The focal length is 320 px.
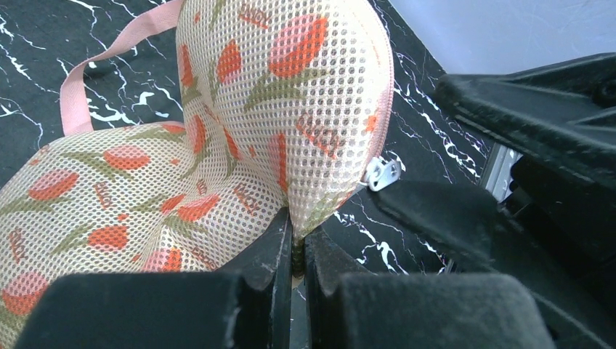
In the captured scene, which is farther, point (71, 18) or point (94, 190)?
point (71, 18)

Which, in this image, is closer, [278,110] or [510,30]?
[278,110]

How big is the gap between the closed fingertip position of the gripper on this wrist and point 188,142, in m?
0.087

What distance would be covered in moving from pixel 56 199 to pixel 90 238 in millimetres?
29

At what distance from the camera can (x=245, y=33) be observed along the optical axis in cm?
12.6

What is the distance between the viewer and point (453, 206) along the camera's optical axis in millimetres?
129

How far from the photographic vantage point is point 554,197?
132 mm

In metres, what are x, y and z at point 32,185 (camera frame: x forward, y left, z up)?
(0.159, 0.139, -0.004)

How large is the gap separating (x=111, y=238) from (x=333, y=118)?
0.123m

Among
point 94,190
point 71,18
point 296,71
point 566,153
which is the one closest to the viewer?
point 566,153

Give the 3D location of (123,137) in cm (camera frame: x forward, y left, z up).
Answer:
(18.1, 10.4, 2.3)

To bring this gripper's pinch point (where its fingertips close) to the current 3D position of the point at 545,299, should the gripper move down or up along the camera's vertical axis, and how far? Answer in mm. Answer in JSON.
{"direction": "down", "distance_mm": 24}

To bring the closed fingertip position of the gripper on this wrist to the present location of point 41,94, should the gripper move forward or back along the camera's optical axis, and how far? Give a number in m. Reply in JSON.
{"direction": "forward", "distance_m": 0.094}

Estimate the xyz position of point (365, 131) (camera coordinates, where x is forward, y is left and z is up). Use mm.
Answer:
(101, -20, 15)

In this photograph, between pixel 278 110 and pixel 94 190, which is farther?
pixel 94 190

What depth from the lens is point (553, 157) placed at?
0.085 metres

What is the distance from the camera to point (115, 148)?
175 millimetres

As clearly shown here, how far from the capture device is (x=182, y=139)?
0.630 ft

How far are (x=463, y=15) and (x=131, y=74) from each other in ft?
1.607

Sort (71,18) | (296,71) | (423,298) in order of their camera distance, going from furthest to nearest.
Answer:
(71,18)
(296,71)
(423,298)

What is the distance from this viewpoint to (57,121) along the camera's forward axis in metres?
0.244

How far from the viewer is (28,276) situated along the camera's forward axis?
0.141m

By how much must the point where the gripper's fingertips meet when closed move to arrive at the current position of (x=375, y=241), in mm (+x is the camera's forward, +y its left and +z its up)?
(223, -89, -57)

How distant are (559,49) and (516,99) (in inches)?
20.03

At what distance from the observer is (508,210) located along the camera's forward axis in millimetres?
151

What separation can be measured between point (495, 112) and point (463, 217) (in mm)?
54
